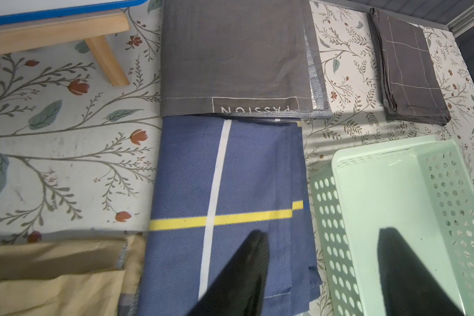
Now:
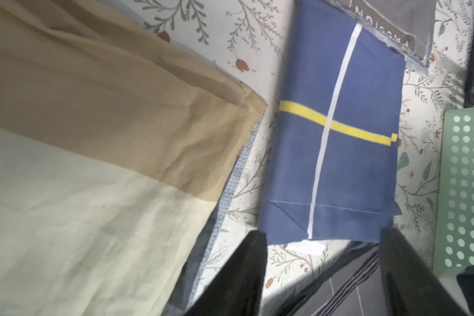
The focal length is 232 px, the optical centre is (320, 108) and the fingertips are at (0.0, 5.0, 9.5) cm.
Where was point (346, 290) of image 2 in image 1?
out of view
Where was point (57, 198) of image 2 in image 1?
out of view
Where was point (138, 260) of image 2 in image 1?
out of view
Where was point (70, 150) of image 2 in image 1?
out of view
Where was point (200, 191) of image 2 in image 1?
out of view
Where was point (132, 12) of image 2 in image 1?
out of view
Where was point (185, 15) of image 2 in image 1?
[52, 205]
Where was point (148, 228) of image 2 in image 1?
out of view
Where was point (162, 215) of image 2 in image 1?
out of view
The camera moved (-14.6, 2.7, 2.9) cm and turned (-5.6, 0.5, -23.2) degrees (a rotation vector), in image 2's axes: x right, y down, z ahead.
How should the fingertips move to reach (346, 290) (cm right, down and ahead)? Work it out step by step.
In image 1: out of view, so can't triangulate
Depth ~ 24.4 cm
Right of the camera ~ 2.8 cm
Down from the camera ~ 18.0 cm
From the fingertips = (right, down, depth) - fingertips = (2.8, 18.0, 24.4) - (0.0, 5.0, 9.5) = (2.8, 13.0, 14.9) cm
If I closed now, would that point be between the fingertips? no
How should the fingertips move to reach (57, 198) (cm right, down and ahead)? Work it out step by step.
In image 1: out of view, so can't triangulate
Depth ~ 11.7 cm
Right of the camera ~ -13.3 cm
Down from the camera ~ 4.3 cm
From the fingertips = (right, down, depth) - fingertips = (-13.3, 4.3, 11.7) - (0.0, 5.0, 9.5) = (-13.3, -0.7, 2.2) cm
If I closed now, would that point be between the fingertips? no
